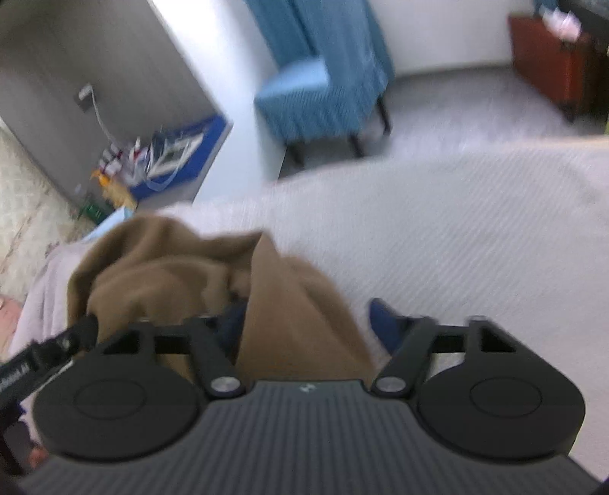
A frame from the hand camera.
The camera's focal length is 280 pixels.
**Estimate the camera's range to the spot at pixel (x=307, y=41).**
It's 53.8 inches away.

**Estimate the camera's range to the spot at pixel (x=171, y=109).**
It's 36.2 inches away.

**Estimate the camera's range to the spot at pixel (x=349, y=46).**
It's 35.2 inches away.

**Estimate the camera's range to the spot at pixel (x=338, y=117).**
It's 42.6 inches away.

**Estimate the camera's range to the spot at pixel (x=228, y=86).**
It's 38.6 inches away.

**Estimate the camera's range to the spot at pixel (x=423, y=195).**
It's 9.0 inches away.

